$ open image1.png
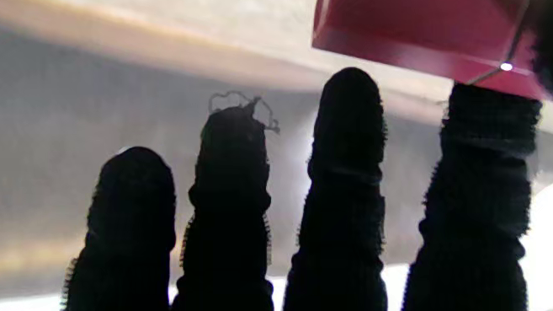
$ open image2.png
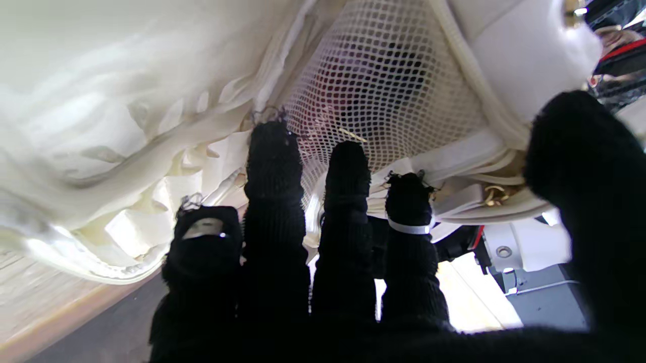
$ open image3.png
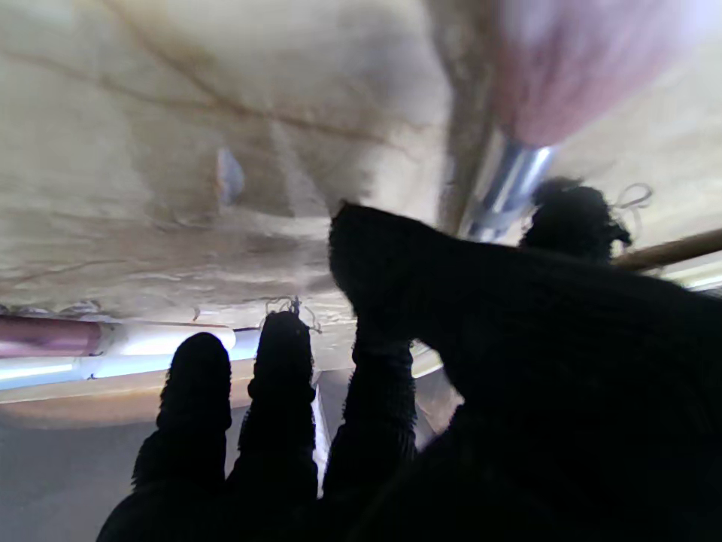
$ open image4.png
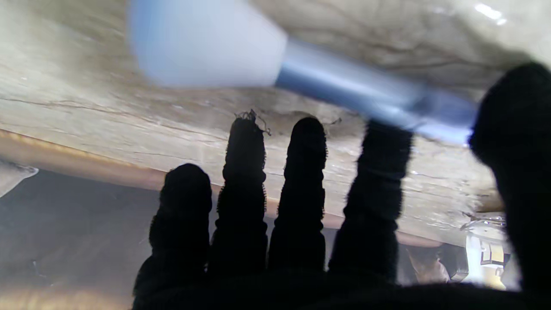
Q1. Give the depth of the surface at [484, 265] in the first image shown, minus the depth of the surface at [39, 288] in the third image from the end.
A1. -6.1 in

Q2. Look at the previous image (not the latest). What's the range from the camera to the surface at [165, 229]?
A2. about 3.3 in

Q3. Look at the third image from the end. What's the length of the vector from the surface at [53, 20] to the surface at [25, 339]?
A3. about 20.0 in

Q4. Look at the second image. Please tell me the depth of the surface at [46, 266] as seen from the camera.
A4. about 8.7 in

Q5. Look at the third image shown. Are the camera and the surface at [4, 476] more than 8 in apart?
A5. yes

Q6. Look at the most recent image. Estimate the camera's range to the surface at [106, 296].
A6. about 11.9 in

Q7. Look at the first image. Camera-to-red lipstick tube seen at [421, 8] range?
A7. about 3.6 in

